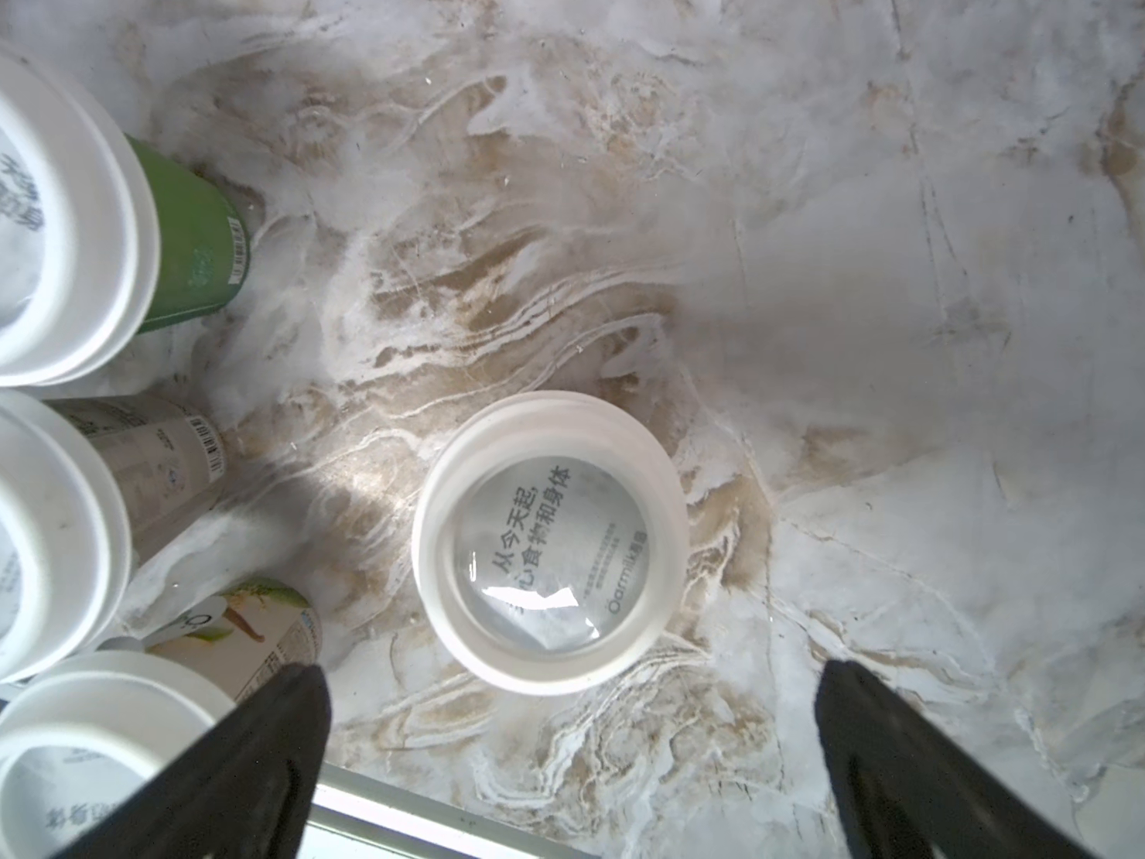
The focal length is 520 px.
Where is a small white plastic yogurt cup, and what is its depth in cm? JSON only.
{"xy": [552, 521], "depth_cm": 12.8}
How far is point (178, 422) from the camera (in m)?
0.178
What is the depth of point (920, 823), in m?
0.070
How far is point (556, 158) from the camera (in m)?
0.186
